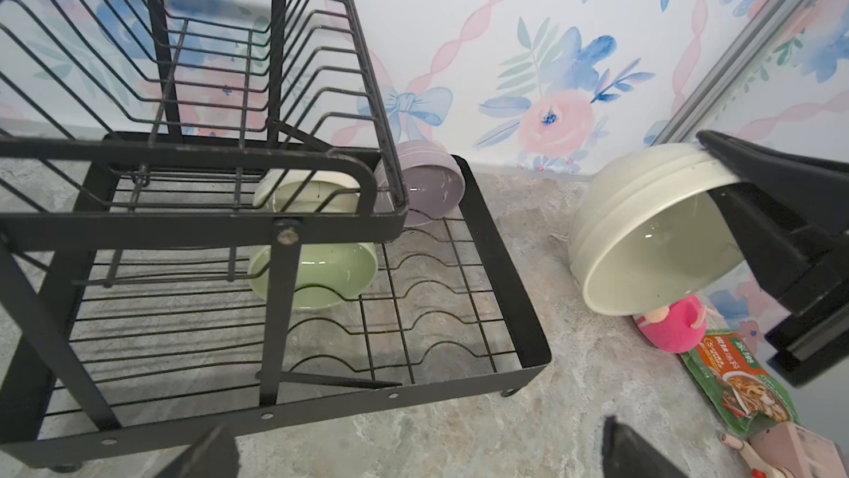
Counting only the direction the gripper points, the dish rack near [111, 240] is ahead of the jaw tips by 2.4 in.
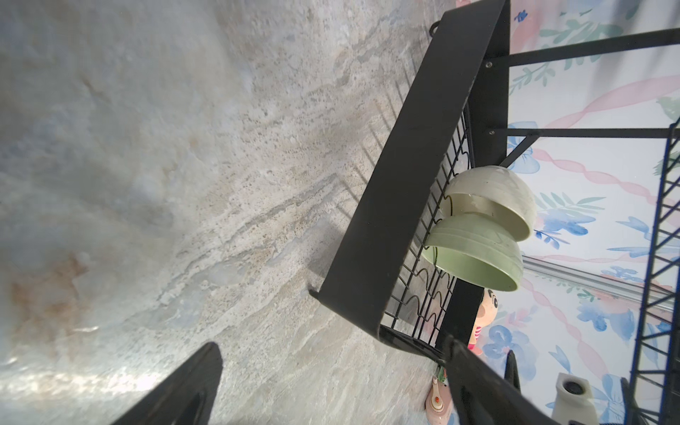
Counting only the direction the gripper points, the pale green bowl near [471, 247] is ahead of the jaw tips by 6.0 in.
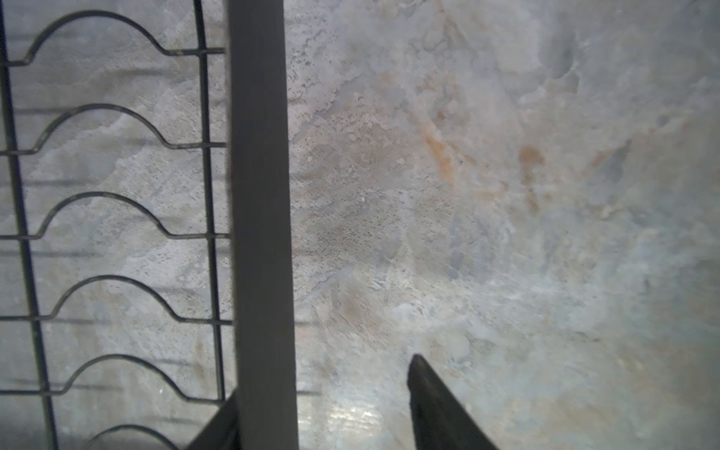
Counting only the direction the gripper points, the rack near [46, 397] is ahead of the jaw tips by 0.9 in.
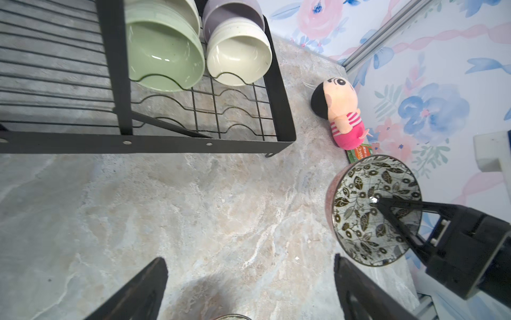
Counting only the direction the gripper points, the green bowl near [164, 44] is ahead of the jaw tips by 9.8 in.
